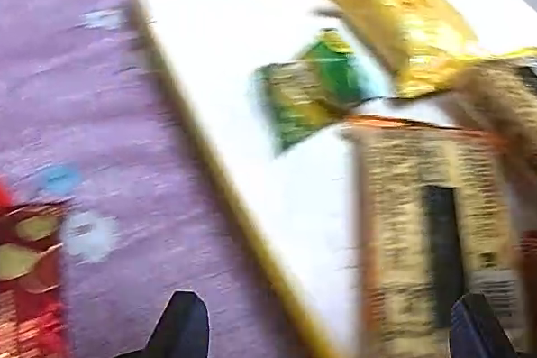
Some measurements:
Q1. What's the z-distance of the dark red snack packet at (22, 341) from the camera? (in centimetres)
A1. The distance from the camera to the dark red snack packet at (22, 341) comes out to 17.0 cm.

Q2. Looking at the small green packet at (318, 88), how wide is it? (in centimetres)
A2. The real-world width of the small green packet at (318, 88) is close to 4.5 cm.

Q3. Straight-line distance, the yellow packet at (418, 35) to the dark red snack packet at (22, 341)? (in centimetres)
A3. The estimated distance from the dark red snack packet at (22, 341) to the yellow packet at (418, 35) is 21.9 cm.

